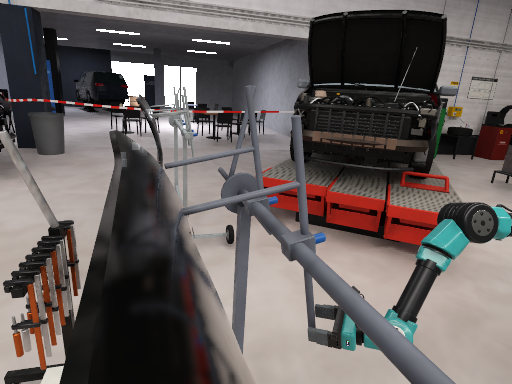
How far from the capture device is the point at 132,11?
6427 mm

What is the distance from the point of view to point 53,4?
19.933 ft

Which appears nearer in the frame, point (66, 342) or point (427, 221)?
point (66, 342)

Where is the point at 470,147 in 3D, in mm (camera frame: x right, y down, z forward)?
(6409, -1330, 9637)

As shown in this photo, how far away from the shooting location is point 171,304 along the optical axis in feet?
0.68

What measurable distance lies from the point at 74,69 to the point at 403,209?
20.85 m

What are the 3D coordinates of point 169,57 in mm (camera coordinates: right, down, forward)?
(-5243, -8153, 19552)

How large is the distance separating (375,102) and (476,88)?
7.66 meters

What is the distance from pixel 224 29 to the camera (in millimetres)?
7005

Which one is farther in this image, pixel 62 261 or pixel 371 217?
pixel 371 217

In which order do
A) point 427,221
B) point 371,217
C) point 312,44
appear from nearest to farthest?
point 427,221 < point 371,217 < point 312,44

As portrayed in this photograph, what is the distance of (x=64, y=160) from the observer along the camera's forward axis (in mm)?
5850

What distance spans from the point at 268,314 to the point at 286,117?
10144mm

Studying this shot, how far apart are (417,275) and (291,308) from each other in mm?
1440

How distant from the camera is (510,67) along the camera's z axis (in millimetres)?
9159

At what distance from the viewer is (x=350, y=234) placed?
341.5 centimetres

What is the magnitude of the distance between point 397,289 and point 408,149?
4.496 ft

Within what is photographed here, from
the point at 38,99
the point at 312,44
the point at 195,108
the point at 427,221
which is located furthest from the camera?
the point at 195,108

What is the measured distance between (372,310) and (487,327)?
85.62 inches

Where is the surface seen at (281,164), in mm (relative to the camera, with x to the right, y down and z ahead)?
(334, -360, 4227)

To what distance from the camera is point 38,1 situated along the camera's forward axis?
600.6cm

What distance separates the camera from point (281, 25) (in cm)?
725.9

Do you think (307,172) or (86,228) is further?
(307,172)
